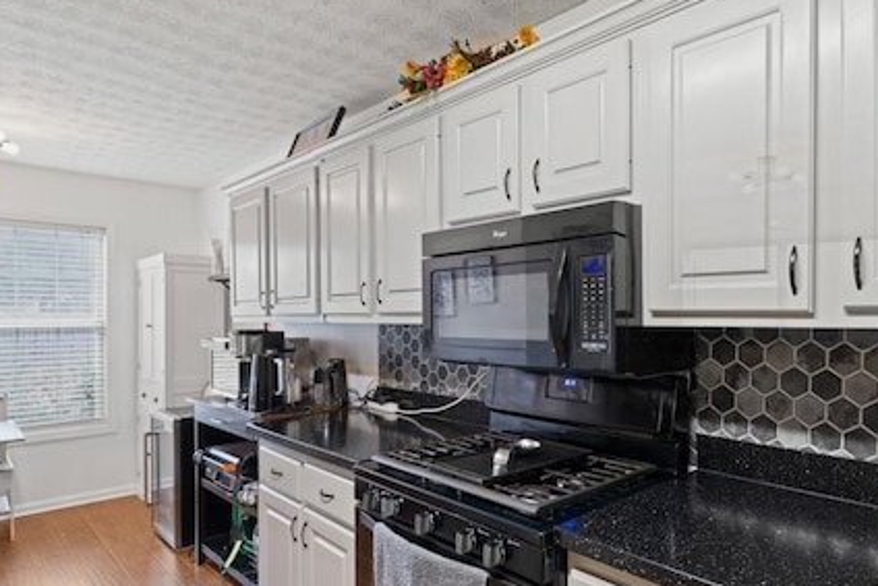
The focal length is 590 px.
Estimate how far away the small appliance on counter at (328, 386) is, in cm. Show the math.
Edge pixels: (330, 358), (330, 408)
Actual span: about 24.8 cm
Span in pixels = 408 - 358 = 50 px
Depth = focal length * actual span / span in pixels = 590 * 24.8 / 50 = 292.6 cm
